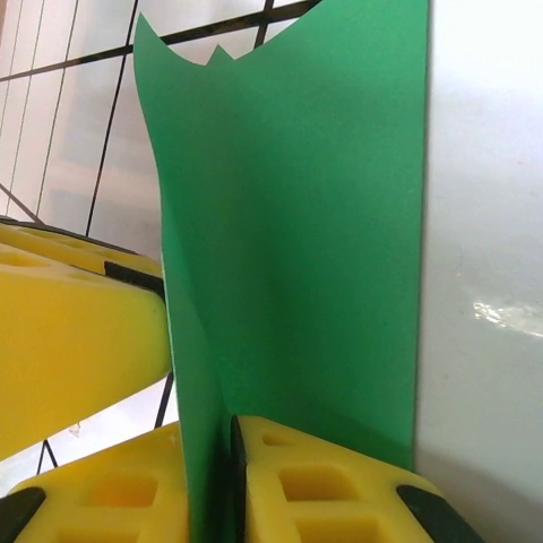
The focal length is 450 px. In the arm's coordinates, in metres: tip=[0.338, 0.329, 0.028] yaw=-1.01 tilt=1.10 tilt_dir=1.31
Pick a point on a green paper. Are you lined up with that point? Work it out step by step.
Green paper: pixel (290, 144)
Spot straight below the gripper: (219, 441)
Error right in the picture ≈ 0.015 m
Error up in the picture ≈ 0.066 m
Picture right, in the arm's axes = (cos(yaw), sin(yaw)) = (cos(-1.01), sin(-1.01)) = (0.532, -0.847)
Picture up, in the arm's axes = (-sin(yaw), cos(yaw)) = (0.847, 0.532)
Move = error right * picture right + error up * picture up = 0.015 * (0.532, -0.847) + 0.066 * (0.847, 0.532) = (0.064, 0.022) m
New position = tip + move = (0.338, 0.329) + (0.064, 0.022) = (0.402, 0.351) m
Length of the move = sqrt(0.064^2 + 0.022^2) = 0.068 m
Lined up (within 0.02 m)? 0.068 >= 0.02, so no
